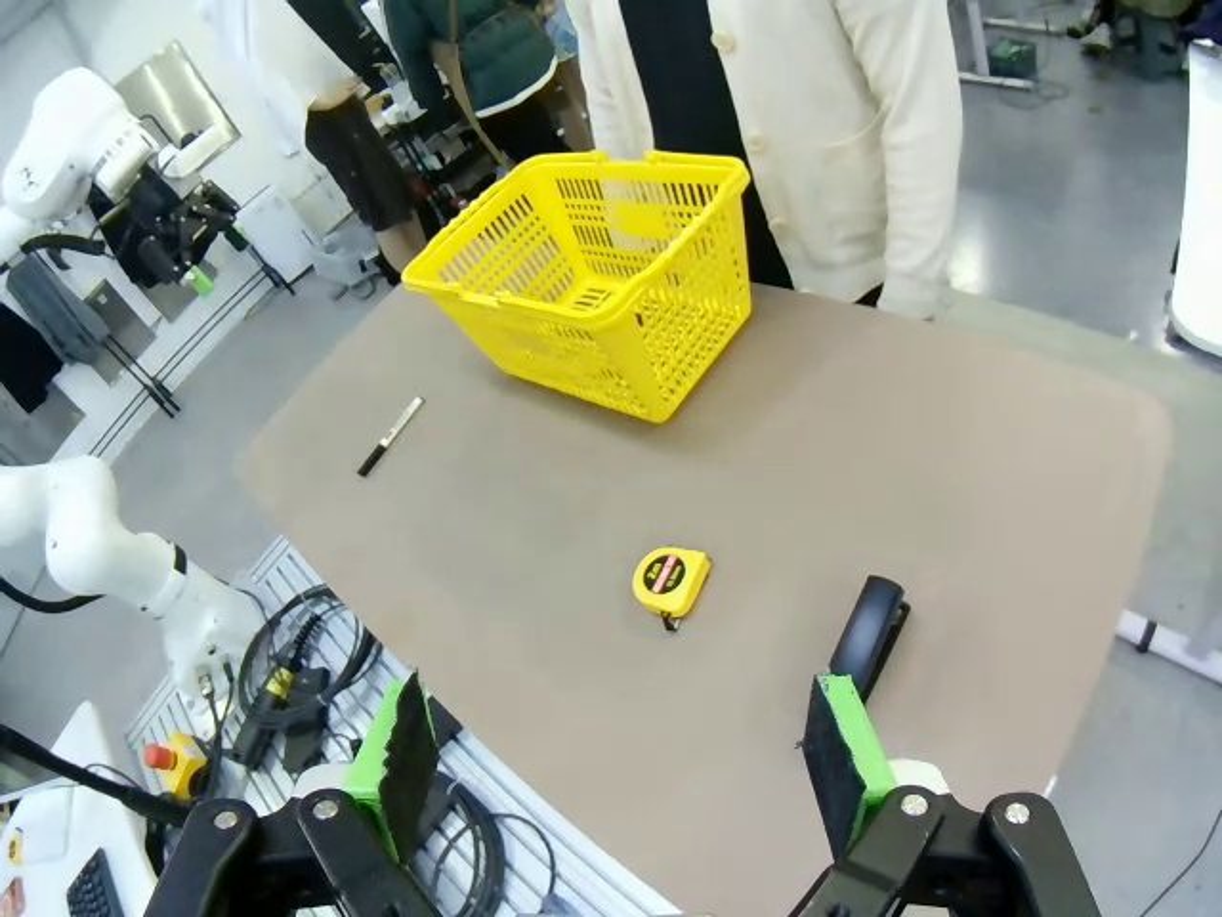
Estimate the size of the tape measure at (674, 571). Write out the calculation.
Real size: about 6.2 cm
Edges: (649, 610), (689, 550)
Size in pixels = sqrt((689 - 649)^2 + (610 - 550)^2) = 72 px
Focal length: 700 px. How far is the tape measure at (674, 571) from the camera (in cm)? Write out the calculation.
Depth = focal length * real size / size in pixels = 700 * 6.2 / 72 = 60.3 cm
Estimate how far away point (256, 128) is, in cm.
344.1
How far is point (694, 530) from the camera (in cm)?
65.9
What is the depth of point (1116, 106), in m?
1.894
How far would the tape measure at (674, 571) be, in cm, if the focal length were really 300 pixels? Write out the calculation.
Depth = focal length * real size / size in pixels = 300 * 6.2 / 72 = 25.8 cm
